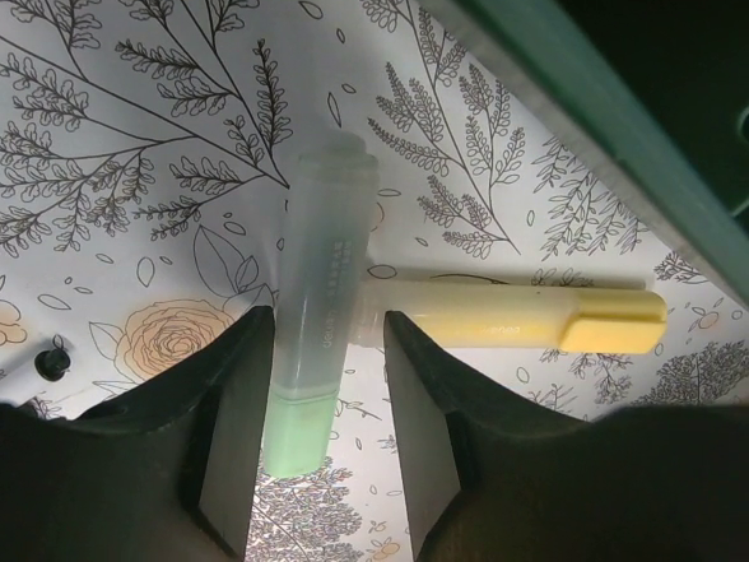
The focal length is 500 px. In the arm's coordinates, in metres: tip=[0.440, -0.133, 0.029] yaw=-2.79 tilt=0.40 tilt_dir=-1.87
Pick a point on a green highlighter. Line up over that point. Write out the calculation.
Green highlighter: at (322, 320)
Spot straight below the gripper: (326, 321)
Gap right in the picture: about -0.001 m
Gap up in the picture: about 0.000 m
Picture right, in the arm's axes = (cos(yaw), sin(yaw)) = (cos(-2.79), sin(-2.79)) = (-0.939, -0.344)
Picture up, in the arm's axes = (-sin(yaw), cos(yaw)) = (0.344, -0.939)
Move = gap right * picture right + gap up * picture up = -0.001 * (-0.939, -0.344) + 0.000 * (0.344, -0.939) = (0.001, 0.000) m
Target = tip + move = (0.440, -0.133) + (0.001, 0.000) = (0.441, -0.133) m
Length of the move = sqrt(0.001^2 + 0.000^2) = 0.001 m
Lined up before moving (within 0.02 m)? 0.001 < 0.02, so yes
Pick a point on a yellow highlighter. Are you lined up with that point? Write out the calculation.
Yellow highlighter: at (533, 317)
Spot straight below the gripper: (326, 321)
Gap right in the picture: about 0.070 m
Gap up in the picture: about -0.011 m
Picture right, in the arm's axes = (cos(yaw), sin(yaw)) = (cos(-2.79), sin(-2.79)) = (-0.939, -0.344)
Picture up, in the arm's axes = (-sin(yaw), cos(yaw)) = (0.344, -0.939)
Move = gap right * picture right + gap up * picture up = 0.070 * (-0.939, -0.344) + (-0.011) * (0.344, -0.939) = (-0.070, -0.014) m
Target = tip + move = (0.440, -0.133) + (-0.070, -0.014) = (0.370, -0.147) m
Length of the move = sqrt((-0.070)^2 + (-0.014)^2) = 0.071 m
Lined up (within 0.02 m)? 0.071 >= 0.02, so no
